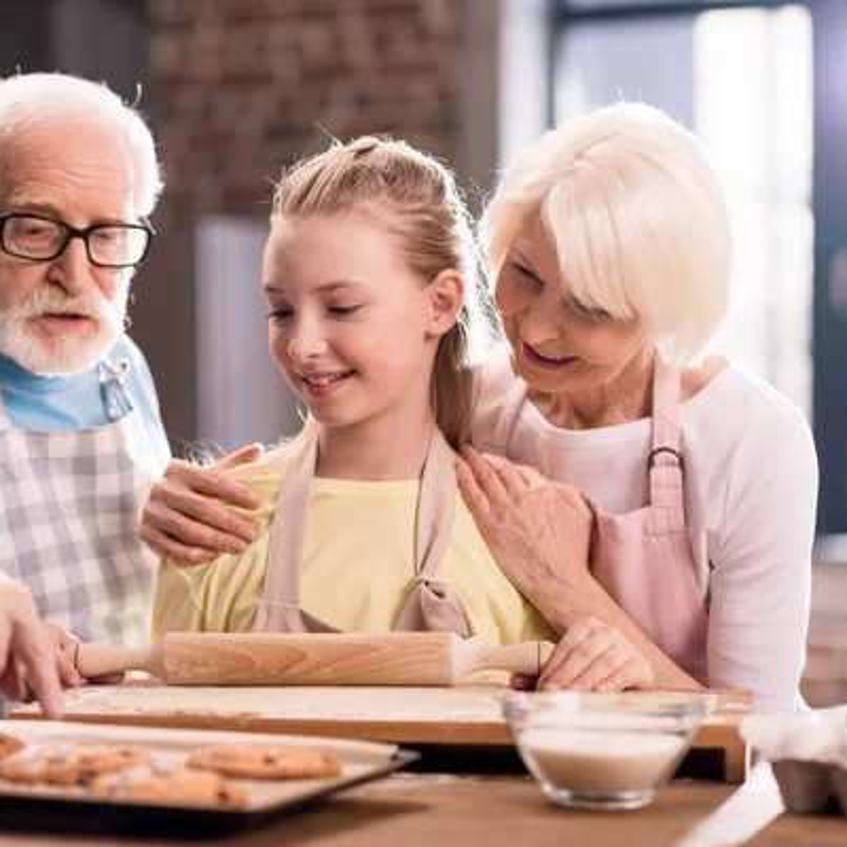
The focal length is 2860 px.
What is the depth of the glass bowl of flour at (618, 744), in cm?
194.7
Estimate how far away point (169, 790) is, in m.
1.886
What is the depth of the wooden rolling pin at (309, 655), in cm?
224.7
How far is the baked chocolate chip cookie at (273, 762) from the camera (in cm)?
195.5
